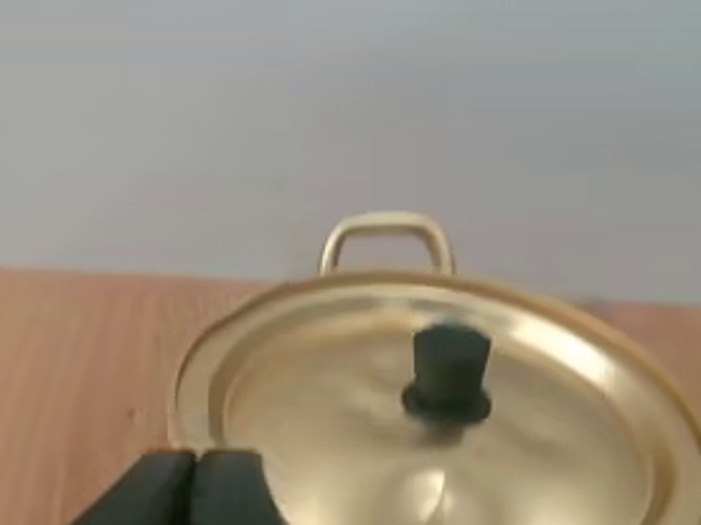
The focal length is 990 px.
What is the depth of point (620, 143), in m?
0.485
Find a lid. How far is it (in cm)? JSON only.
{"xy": [473, 447], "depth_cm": 29.1}
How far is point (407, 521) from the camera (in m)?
0.268
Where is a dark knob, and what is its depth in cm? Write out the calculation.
Location: (445, 391)
Opposite edges: (447, 323), (447, 422)
Apparent size = 422 - 323 = 99 px
Real size ≈ 3.0 cm
Depth = focal length · real size / apparent size = 990 · 3.0 / 99 = 30.0 cm
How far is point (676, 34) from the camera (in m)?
0.458
